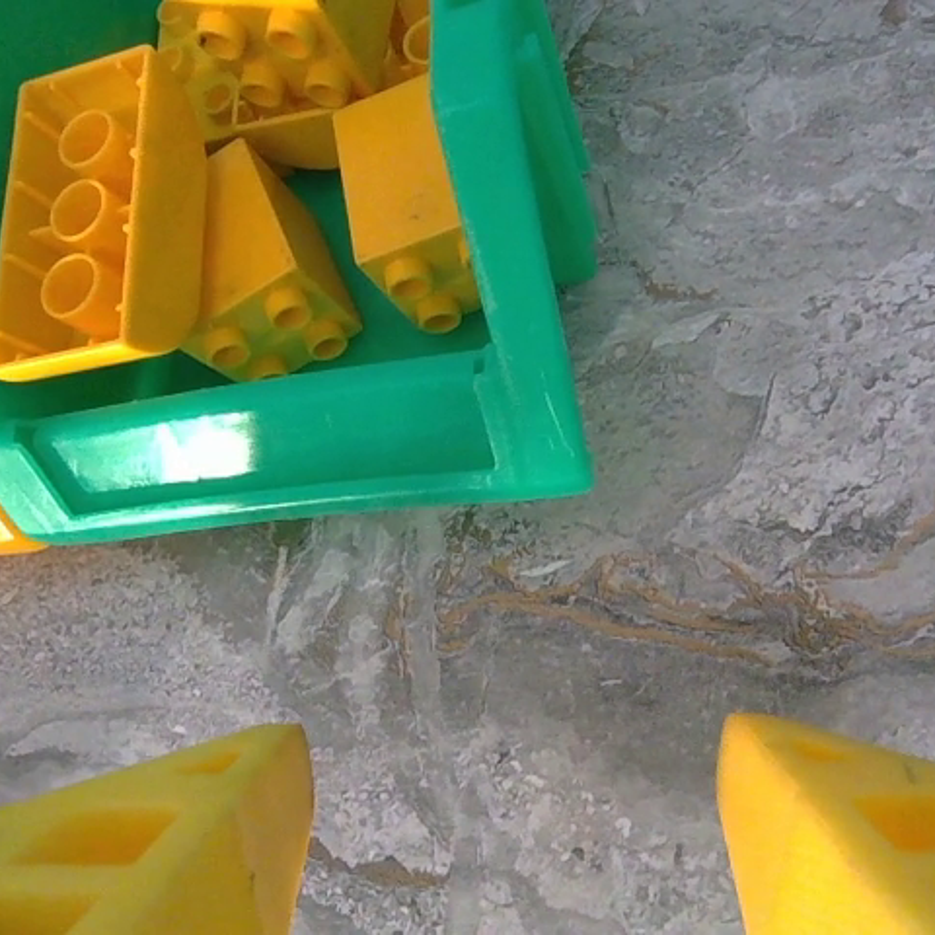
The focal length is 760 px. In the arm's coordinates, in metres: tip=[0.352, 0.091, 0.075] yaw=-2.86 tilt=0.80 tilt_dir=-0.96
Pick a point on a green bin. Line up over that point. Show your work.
Green bin: pixel (532, 295)
Where the gripper would land: (612, 736)
Offset right in the picture ≈ 0.005 m, ignoring height (the point only appears left of the landing spot because of the viewpoint)
Offset up in the picture ≈ 0.062 m
Picture right, in the arm's axes = (cos(yaw), sin(yaw)) = (cos(-2.86), sin(-2.86)) = (-0.961, -0.278)
Picture up, in the arm's axes = (-sin(yaw), cos(yaw)) = (0.278, -0.961)
Move = offset right × picture right + offset up × picture up = 0.005 × (-0.961, -0.278) + 0.062 × (0.278, -0.961) = (0.012, -0.061) m
Goal = tip + move = (0.352, 0.091) + (0.012, -0.061) = (0.364, 0.030) m
Length of the move = √(0.012² + (-0.061)²) = 0.062 m
Already lined up (within 0.02 m)? 0.062 ≥ 0.02, so no
